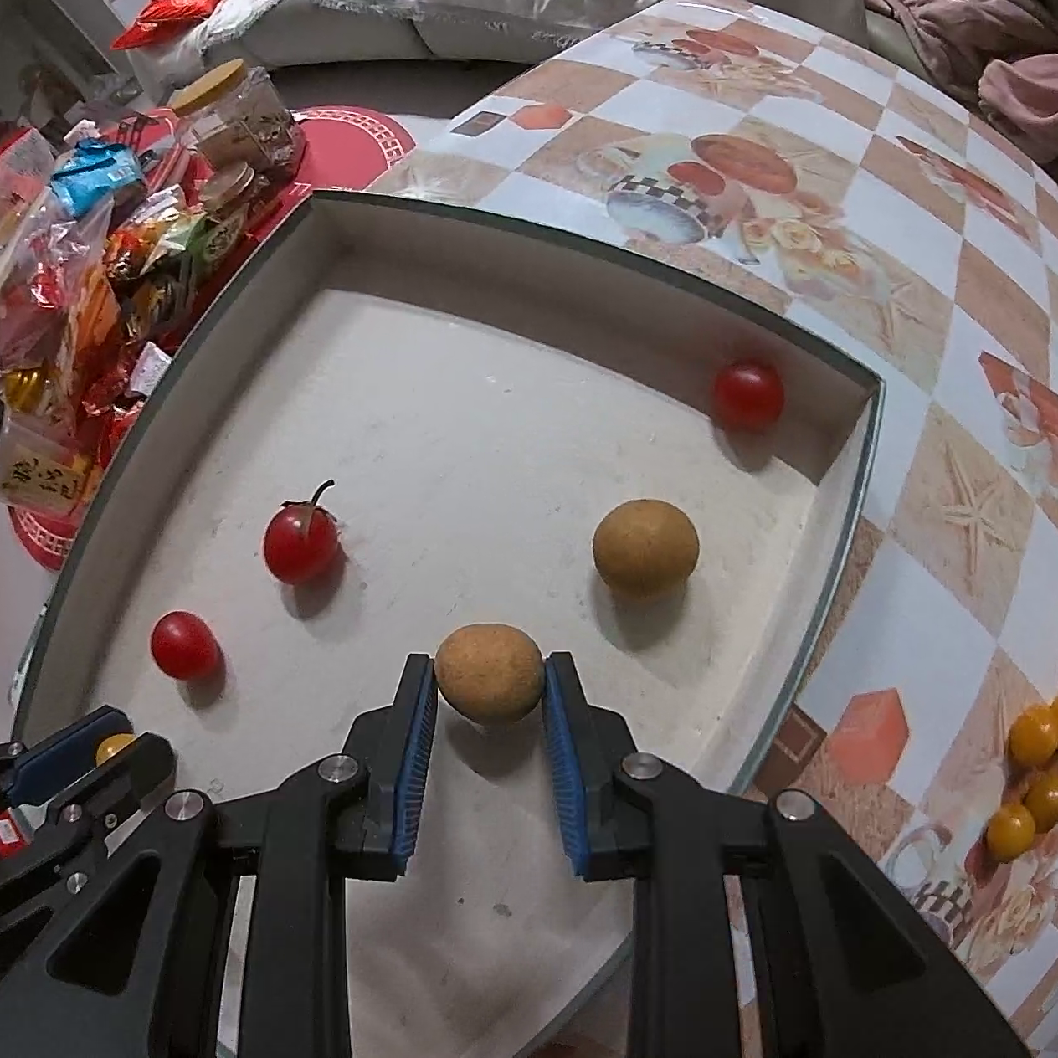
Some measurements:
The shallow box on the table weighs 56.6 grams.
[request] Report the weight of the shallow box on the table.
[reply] The shallow box weighs 56.6 grams.
[request] What's the actual width across the matching brown fruit near (646, 548)? In cm, please. No need to be exact.
[reply] 3
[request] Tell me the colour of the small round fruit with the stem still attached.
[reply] The small round fruit with the stem is red.
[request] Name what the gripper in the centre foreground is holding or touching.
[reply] A round, light brown fruit
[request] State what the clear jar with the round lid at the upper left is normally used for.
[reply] It is normally used for storing food or other small items.
